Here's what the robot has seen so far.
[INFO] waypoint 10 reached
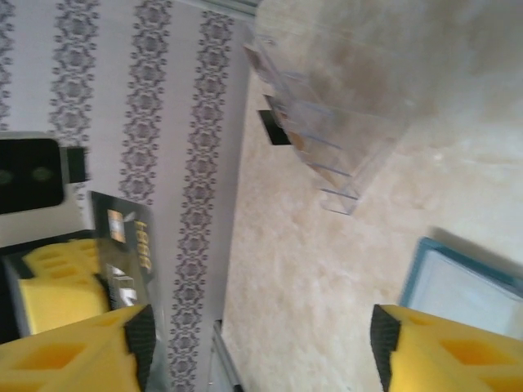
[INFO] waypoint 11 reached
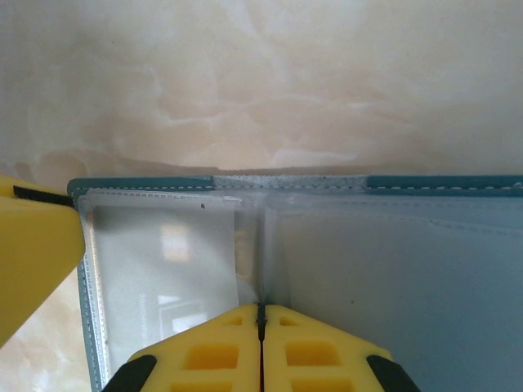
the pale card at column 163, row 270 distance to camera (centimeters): 10.0
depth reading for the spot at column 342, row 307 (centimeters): 8.3
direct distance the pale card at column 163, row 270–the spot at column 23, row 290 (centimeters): 3.7
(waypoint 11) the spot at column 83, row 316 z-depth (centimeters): 12.1
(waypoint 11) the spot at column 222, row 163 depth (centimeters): 9.3
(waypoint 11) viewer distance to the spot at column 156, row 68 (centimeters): 9.5
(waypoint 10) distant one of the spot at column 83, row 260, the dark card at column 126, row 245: spot at column 83, row 260
